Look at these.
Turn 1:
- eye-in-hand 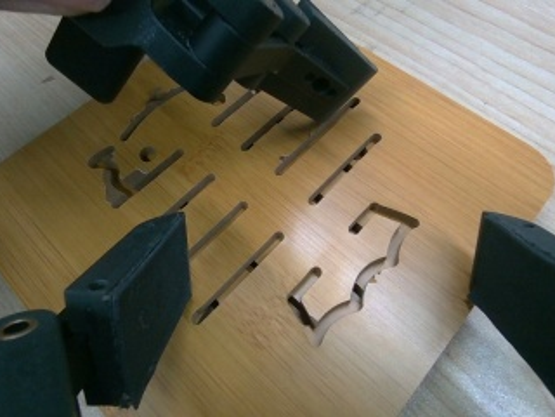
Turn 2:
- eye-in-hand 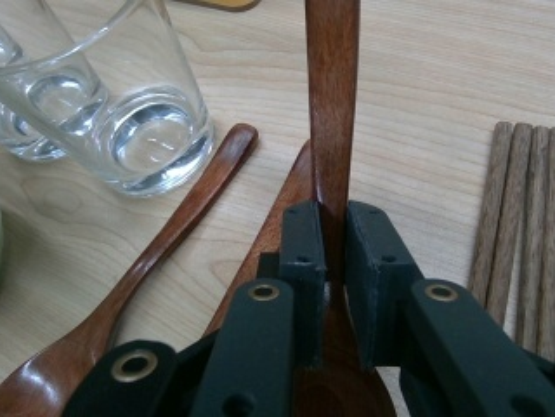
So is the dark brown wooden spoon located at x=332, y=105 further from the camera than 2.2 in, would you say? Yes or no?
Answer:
yes
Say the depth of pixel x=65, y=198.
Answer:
8 in
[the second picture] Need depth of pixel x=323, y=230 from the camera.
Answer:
4 in
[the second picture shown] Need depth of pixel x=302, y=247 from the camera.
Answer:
3 in
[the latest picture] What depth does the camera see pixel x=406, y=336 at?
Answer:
3 in
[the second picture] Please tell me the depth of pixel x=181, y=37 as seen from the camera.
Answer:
10 in
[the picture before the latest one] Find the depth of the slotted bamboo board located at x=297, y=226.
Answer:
5 in
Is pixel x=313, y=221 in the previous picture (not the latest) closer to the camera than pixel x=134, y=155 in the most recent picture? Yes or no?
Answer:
yes
